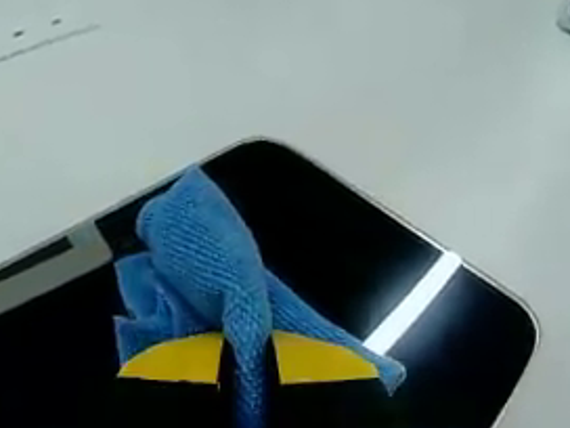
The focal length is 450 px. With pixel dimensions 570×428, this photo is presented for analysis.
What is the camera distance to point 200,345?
100mm

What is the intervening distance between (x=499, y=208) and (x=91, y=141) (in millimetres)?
207

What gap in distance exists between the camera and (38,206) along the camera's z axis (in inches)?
6.89

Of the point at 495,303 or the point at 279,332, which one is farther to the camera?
the point at 495,303

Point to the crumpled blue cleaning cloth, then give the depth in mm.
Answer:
(216, 301), 116 mm

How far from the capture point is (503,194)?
20.7 cm

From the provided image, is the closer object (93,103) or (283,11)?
(93,103)

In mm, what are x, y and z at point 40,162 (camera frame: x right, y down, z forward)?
(-120, -22, 195)

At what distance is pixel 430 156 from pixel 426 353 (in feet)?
0.378

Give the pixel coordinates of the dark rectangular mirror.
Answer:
[420, 328]

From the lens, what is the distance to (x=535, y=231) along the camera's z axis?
0.622ft

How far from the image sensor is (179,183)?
5.52 inches

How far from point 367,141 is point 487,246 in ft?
0.275

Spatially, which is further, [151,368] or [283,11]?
[283,11]

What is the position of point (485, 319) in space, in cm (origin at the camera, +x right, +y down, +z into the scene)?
(7.4, 4.1, 15.1)

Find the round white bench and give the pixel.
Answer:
(380,66)

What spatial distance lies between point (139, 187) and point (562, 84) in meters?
0.329

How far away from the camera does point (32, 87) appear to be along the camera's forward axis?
9.49 inches

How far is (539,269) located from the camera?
6.87 inches

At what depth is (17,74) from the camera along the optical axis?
0.251 meters
